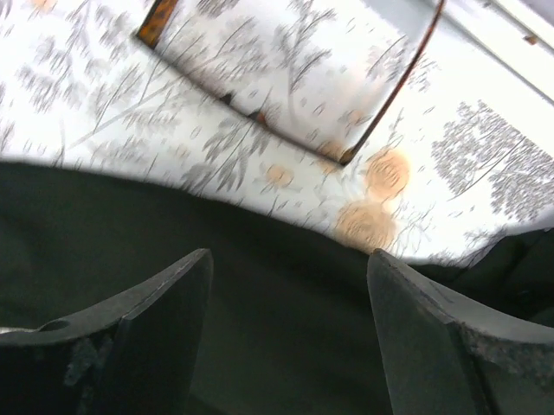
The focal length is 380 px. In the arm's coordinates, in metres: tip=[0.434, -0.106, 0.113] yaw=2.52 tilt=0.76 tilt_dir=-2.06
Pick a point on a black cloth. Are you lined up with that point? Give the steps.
Black cloth: at (45, 237)
Spot straight below the gripper: (309, 219)
Error right in the picture ≈ -0.194 m
Error up in the picture ≈ -0.015 m
Picture right, in the arm's axes = (cos(yaw), sin(yaw)) = (cos(2.52), sin(2.52)) = (-0.813, 0.582)
Picture up, in the arm's axes = (-sin(yaw), cos(yaw)) = (-0.582, -0.813)
Move = error right × picture right + error up × picture up = -0.194 × (-0.813, 0.582) + (-0.015) × (-0.582, -0.813) = (0.166, -0.101) m
New position = tip + move = (0.434, -0.106) + (0.166, -0.101) = (0.600, -0.207) m
Distance to move = √(0.166² + (-0.101)²) = 0.194 m
Lined up (within 0.02 m)? 0.194 ≥ 0.02, so no
